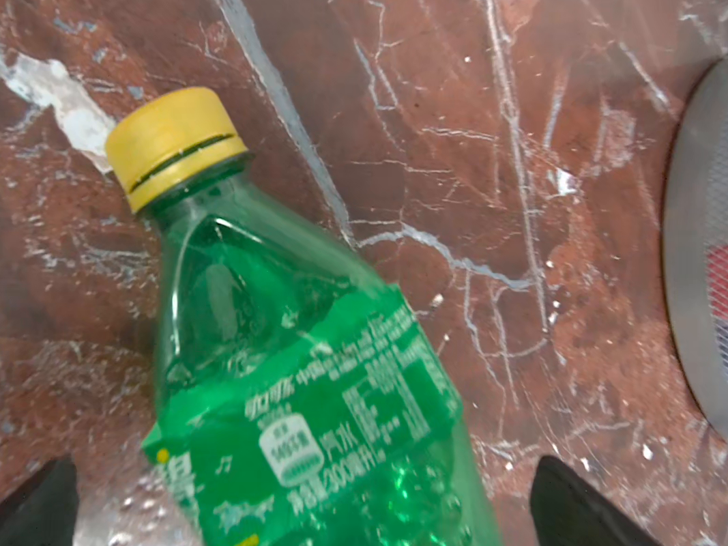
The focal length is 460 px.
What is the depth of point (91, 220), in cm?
11.7
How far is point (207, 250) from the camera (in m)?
0.105
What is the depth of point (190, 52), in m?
0.129
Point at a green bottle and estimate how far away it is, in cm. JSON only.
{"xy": [311, 454], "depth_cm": 10.0}
